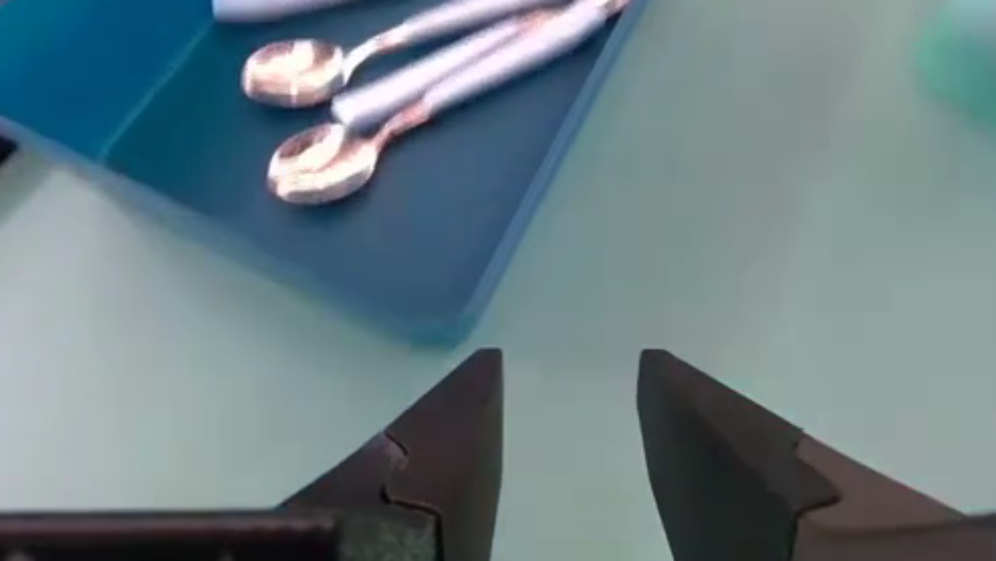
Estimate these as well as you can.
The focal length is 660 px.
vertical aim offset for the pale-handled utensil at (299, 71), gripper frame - Up 1.5 inches.
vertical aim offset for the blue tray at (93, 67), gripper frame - Up 1.6 inches.
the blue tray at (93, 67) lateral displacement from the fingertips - Left 6.8 inches.
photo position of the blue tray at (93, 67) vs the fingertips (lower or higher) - Higher.
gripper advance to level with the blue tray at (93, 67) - 6.4 inches.
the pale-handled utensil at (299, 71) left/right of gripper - Left.
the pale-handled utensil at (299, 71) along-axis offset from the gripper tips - 7.1 inches.
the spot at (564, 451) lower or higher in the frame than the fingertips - Lower.
